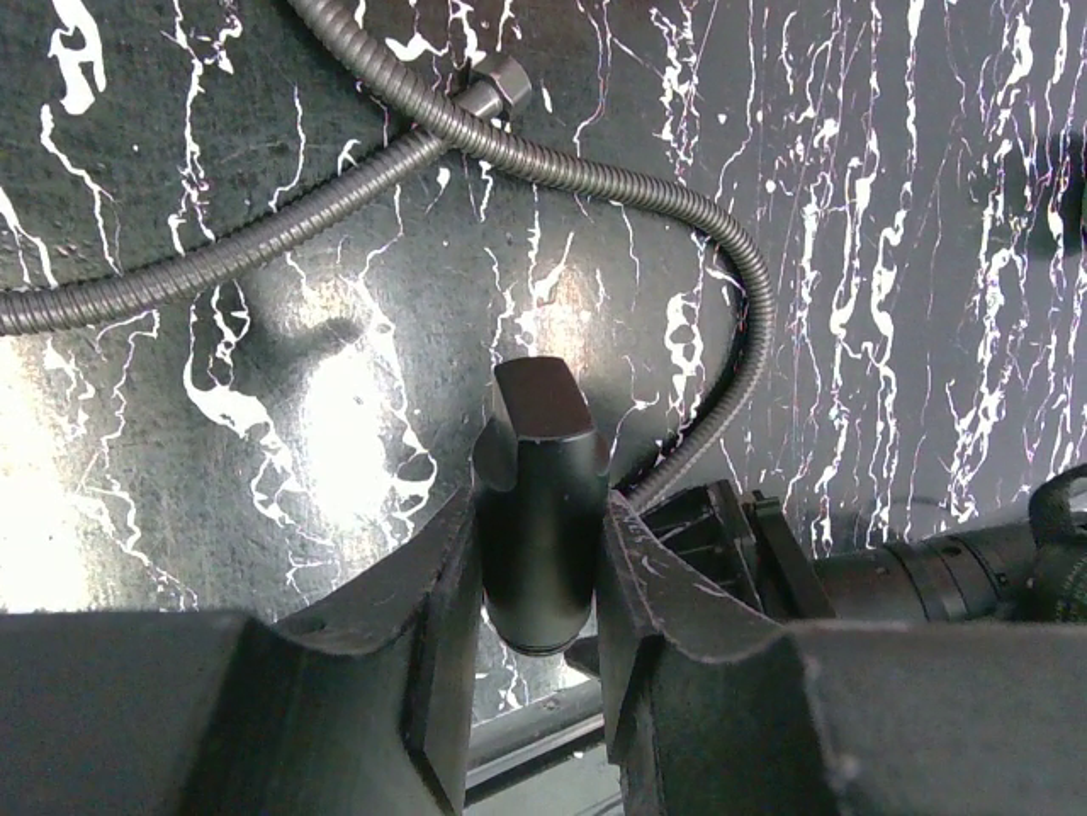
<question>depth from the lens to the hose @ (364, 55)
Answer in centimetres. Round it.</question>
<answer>23 cm</answer>
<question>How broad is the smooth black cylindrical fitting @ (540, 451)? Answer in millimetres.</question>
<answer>23 mm</answer>
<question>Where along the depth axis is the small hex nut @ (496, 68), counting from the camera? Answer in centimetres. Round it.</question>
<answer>25 cm</answer>
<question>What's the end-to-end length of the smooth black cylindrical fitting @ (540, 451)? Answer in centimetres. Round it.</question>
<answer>6 cm</answer>
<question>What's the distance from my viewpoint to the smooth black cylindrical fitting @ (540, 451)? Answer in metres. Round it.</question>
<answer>0.11 m</answer>
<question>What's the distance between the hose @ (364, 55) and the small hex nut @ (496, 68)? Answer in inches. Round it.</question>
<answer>2 in</answer>
